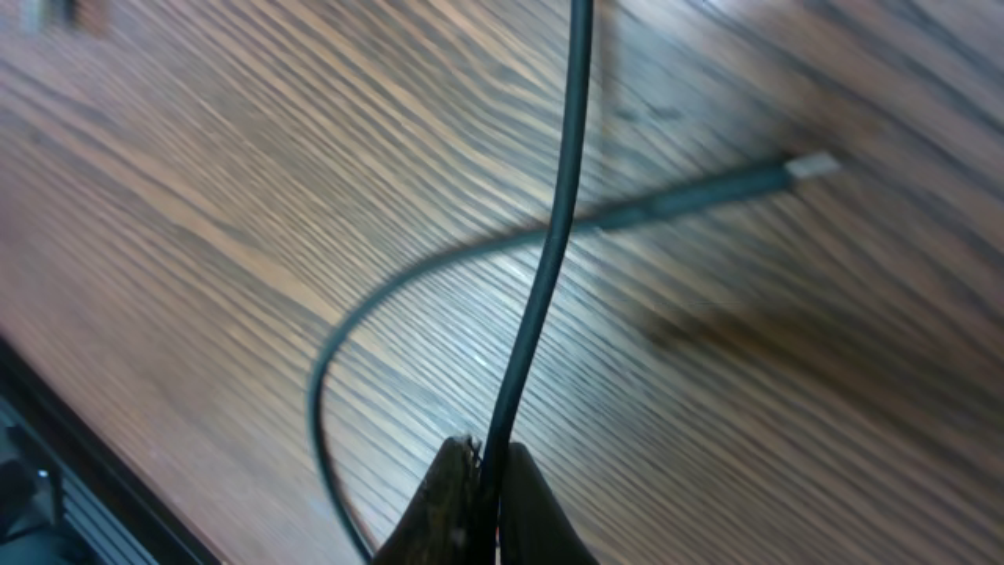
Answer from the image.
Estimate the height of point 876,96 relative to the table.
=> ~0 millimeters
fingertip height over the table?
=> ~39 millimeters
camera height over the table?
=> ~105 millimeters
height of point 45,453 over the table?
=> ~20 millimeters
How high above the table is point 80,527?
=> ~24 millimeters
